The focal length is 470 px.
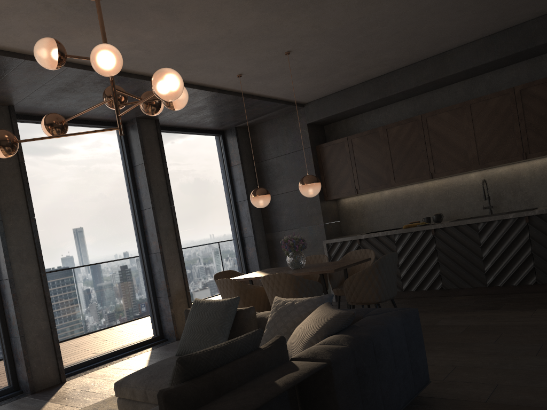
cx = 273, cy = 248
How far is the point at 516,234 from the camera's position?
5532 mm

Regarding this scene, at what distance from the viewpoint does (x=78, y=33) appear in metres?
3.79

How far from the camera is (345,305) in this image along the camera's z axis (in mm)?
6751

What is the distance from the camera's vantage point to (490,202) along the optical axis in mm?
6145

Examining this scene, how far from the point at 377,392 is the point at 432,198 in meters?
4.71

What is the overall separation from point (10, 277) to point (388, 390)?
399 centimetres

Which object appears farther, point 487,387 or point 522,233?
point 522,233

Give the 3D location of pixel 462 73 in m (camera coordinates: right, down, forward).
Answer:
(2.34, -2.17, 5.84)

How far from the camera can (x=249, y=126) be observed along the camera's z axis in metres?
7.85

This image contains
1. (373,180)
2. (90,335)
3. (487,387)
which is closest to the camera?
(487,387)

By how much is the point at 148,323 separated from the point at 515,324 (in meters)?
4.41

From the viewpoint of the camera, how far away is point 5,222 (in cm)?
484

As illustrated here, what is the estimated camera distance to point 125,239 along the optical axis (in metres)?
6.21

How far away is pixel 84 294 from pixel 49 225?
0.91 m

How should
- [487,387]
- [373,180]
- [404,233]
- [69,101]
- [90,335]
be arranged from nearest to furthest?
[487,387]
[69,101]
[90,335]
[404,233]
[373,180]

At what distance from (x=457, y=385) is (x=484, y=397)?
28 cm

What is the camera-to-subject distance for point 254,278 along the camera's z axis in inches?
202

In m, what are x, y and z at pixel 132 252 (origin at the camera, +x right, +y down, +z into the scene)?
(-1.87, 0.06, 6.28)

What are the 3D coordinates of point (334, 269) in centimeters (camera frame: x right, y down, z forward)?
(58, 21, 449)

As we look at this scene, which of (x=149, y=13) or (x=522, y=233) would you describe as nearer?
(x=149, y=13)

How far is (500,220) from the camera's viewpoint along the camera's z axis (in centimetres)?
563

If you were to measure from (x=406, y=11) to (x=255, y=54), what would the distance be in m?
1.52
